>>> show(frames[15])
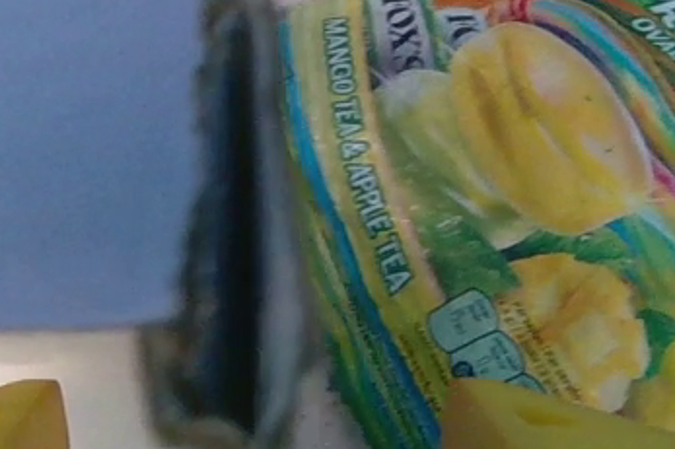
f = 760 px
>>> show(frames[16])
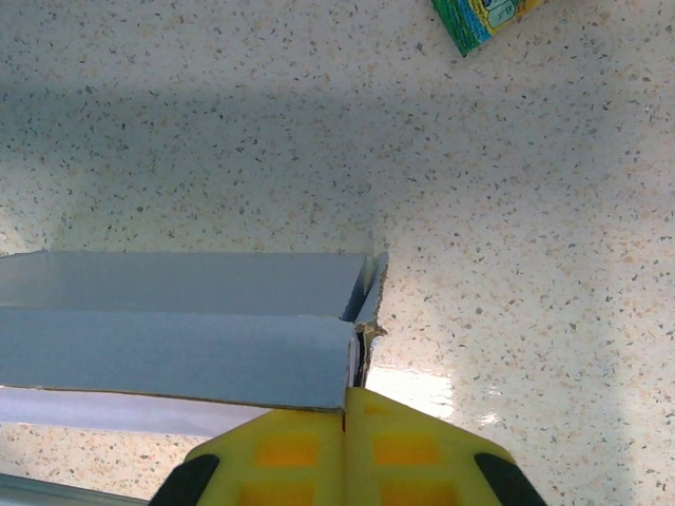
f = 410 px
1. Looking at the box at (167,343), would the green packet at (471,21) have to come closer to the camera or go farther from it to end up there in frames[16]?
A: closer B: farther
A: closer
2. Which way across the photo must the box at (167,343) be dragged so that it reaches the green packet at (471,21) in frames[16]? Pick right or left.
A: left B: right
B: right
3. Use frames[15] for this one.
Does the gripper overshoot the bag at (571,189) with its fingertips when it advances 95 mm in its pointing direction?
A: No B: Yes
B: Yes
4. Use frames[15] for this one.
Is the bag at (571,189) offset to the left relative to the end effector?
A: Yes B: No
B: No
